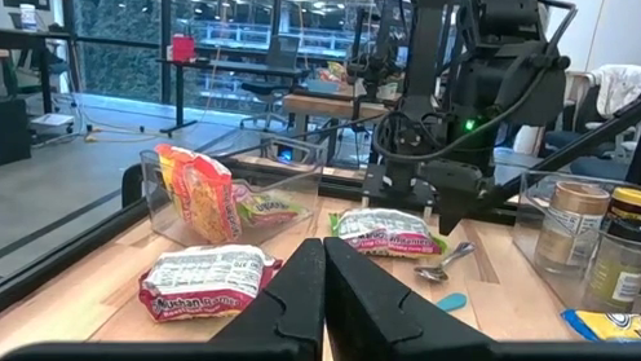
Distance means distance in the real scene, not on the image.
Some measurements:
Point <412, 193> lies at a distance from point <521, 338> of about 13.8 in.
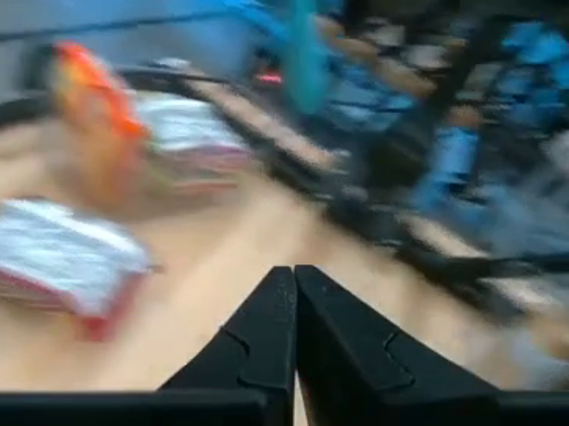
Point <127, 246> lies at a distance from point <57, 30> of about 109.7 in.
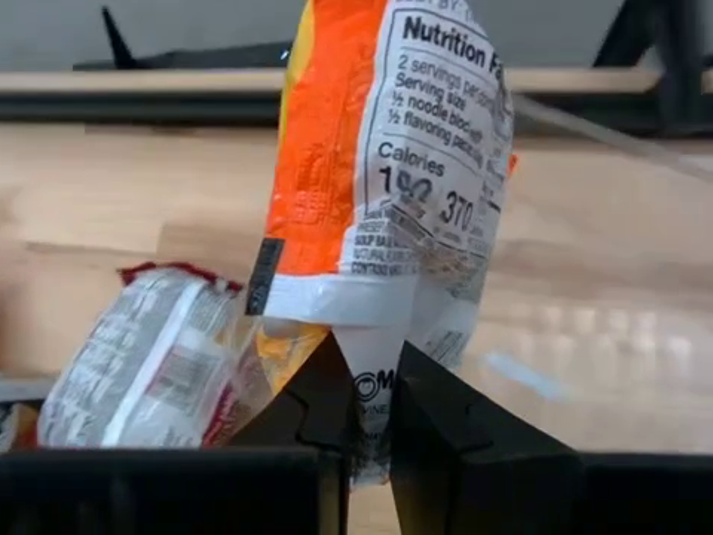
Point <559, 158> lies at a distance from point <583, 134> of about 0.8 in.
